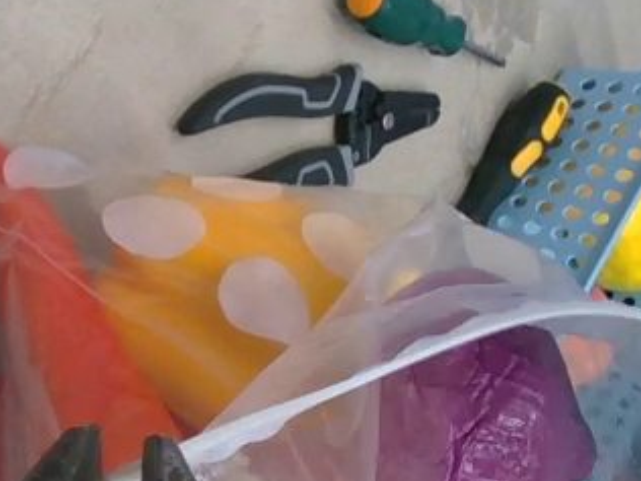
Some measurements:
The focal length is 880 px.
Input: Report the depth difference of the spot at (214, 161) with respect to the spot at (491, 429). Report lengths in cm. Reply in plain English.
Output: 14.8 cm.
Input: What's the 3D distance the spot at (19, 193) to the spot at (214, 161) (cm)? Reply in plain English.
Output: Roughly 10.6 cm in a straight line.
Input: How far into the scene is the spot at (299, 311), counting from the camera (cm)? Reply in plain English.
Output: It's about 22.7 cm away.
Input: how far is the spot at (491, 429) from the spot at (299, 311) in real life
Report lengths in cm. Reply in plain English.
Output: Straight line: 5.5 cm.
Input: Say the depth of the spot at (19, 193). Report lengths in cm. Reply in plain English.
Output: 26.0 cm.
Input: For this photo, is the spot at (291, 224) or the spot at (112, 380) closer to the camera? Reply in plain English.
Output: The spot at (112, 380) is closer.
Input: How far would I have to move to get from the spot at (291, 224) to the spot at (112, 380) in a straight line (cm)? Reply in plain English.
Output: Around 7.0 cm.
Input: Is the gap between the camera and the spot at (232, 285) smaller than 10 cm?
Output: No.
